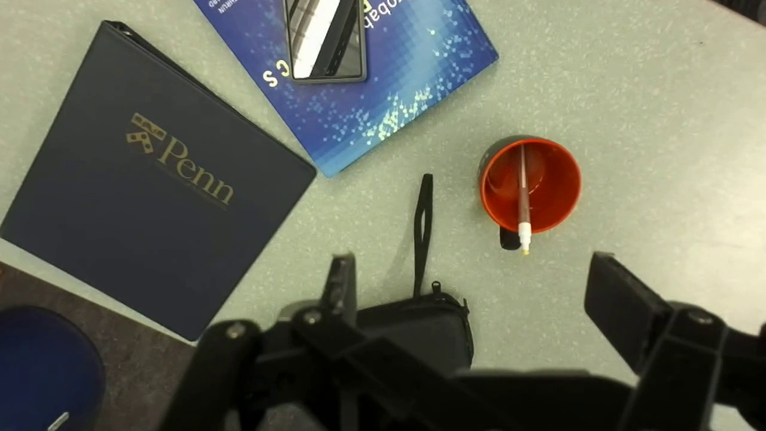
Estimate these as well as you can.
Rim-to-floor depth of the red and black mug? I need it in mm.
73 mm.

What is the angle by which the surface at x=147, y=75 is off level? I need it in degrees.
7°.

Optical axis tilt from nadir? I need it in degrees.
18°.

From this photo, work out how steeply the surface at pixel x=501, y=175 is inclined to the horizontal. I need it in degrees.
6°.

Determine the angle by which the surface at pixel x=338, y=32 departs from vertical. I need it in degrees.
87°.

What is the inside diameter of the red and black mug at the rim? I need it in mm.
83 mm.

